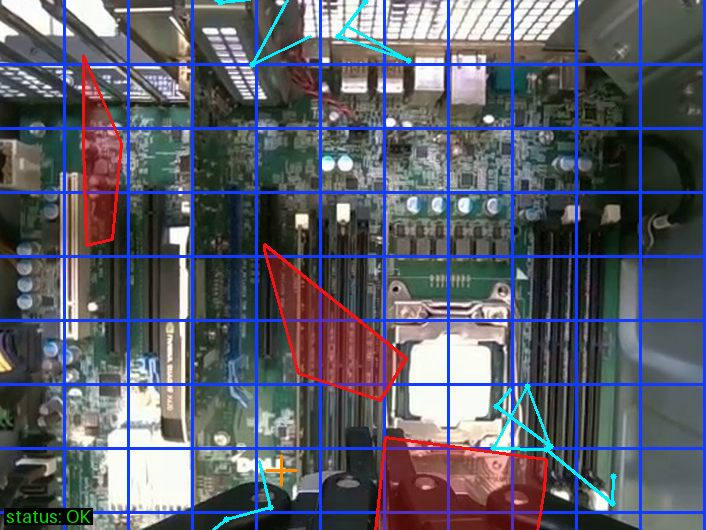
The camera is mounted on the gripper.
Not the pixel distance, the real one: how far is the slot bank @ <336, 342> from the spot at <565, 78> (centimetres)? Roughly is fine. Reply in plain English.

The distance is about 17 cm.

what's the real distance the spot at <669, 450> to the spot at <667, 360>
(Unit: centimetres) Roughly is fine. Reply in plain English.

Just about 4 cm.

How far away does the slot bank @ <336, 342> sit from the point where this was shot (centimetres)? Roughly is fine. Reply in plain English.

28 cm, roughly.

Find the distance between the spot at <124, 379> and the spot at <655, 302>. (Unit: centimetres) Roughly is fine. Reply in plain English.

Looks like 28 cm.

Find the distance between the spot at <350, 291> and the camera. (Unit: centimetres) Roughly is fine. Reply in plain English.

The camera is 28 cm from the spot at <350, 291>.

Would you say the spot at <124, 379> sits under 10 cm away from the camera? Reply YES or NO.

NO

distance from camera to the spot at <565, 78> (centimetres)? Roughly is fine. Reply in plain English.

26 cm, roughly.

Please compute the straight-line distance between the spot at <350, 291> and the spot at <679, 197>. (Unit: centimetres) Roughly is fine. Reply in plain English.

It's about 16 cm.

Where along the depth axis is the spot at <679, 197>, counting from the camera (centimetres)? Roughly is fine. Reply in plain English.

24 cm, roughly.

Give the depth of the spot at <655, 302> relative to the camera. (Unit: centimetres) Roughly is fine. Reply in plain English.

The camera is 26 cm from the spot at <655, 302>.

